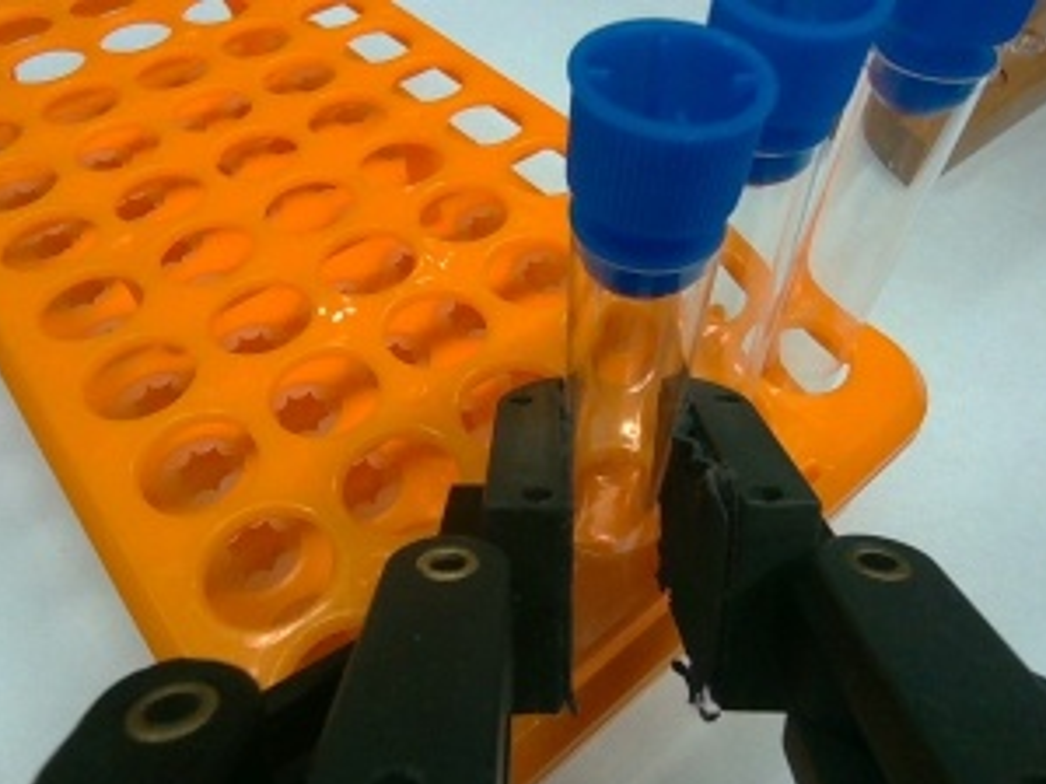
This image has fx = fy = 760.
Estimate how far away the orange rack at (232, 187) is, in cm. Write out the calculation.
Physical size ≈ 12.2 cm
Edge pixels: (16, 391), (528, 97)
Apparent size = √((528 − 16)² + (391 − 97)²) = 590 px
Distance from the camera = focal length × physical size ÷ apparent size = 760 × 12.2 ÷ 590 = 15.7 cm
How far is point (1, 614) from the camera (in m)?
0.154
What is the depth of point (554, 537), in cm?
7.6
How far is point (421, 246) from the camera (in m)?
0.148
